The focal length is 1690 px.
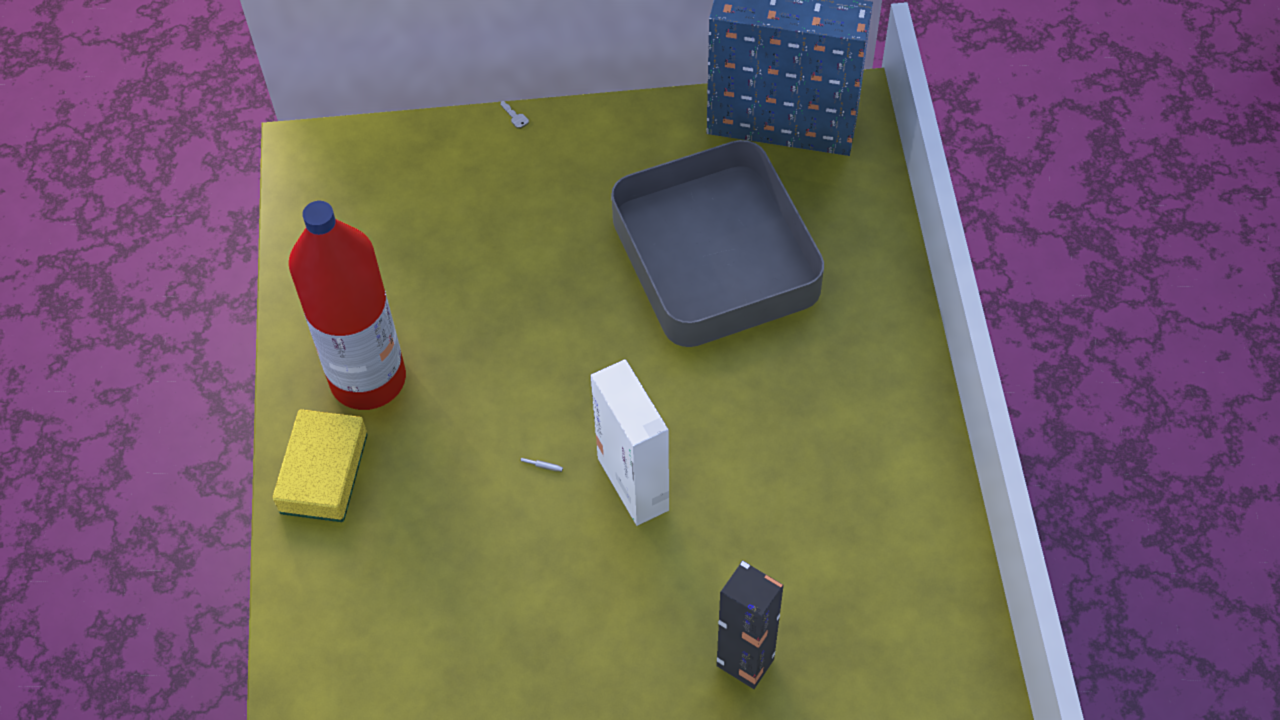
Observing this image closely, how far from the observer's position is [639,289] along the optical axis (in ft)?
6.502

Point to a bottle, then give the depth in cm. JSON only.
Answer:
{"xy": [347, 310], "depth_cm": 173.5}

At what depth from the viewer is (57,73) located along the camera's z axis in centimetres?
320.5

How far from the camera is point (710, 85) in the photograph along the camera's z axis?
2023 mm

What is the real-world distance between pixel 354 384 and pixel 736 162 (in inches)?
21.56

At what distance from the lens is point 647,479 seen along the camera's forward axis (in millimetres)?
1744

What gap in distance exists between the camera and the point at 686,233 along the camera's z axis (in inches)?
79.49

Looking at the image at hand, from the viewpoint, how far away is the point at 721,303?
6.449ft

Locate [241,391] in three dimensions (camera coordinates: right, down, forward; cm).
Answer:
(-66.5, 5.3, 282.8)

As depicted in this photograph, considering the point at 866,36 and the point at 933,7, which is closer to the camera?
the point at 866,36

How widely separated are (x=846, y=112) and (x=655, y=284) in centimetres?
30.8

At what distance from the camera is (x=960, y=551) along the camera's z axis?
1.797 m

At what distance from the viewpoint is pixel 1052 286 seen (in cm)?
290.6

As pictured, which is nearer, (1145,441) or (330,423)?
(330,423)

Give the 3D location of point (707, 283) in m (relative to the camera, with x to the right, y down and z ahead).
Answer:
(0.079, -0.089, 1.981)

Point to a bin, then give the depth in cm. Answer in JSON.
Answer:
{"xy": [716, 243], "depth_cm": 201.1}

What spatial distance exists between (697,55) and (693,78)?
46 mm

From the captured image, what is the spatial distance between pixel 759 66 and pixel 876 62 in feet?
4.131

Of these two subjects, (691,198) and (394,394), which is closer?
(394,394)
